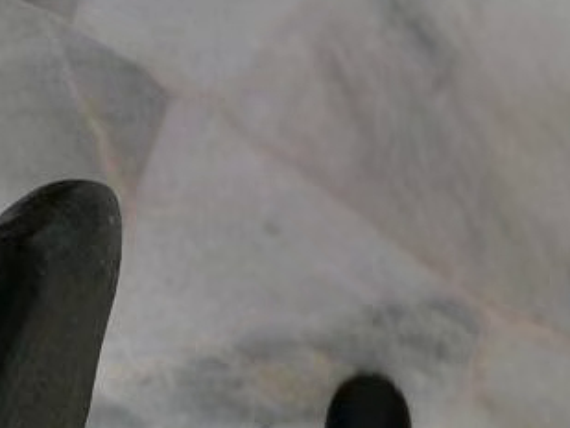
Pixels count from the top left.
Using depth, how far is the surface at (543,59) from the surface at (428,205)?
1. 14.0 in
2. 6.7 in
2
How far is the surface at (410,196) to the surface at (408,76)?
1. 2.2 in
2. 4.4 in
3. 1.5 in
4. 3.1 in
2
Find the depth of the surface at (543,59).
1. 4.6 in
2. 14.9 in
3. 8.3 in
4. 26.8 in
4
